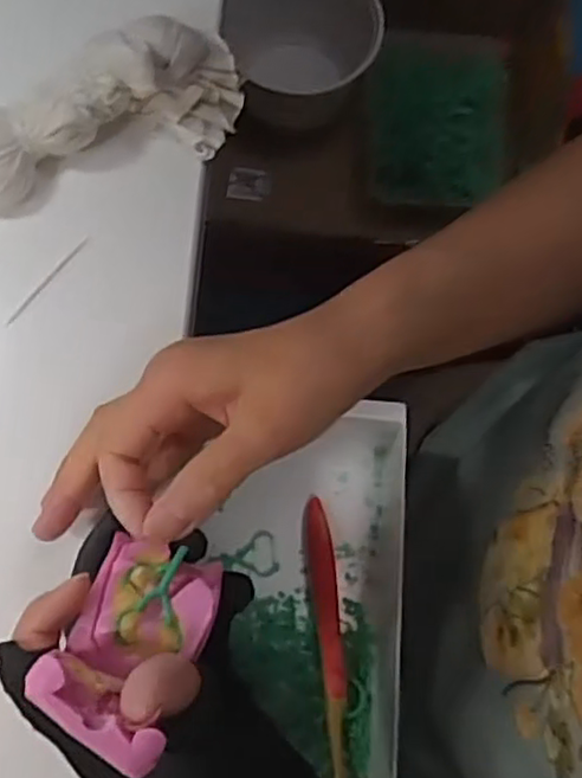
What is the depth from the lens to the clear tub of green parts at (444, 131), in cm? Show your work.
Opposite edges: (436, 35), (436, 208)
Real size parallel to the image plane ≈ 14.9 cm
Size in the image = 208 - 35 = 173 px
Focal length ≈ 780 px
Depth = focal length · real size / size in the image = 780 · 14.9 / 173 = 67.2 cm
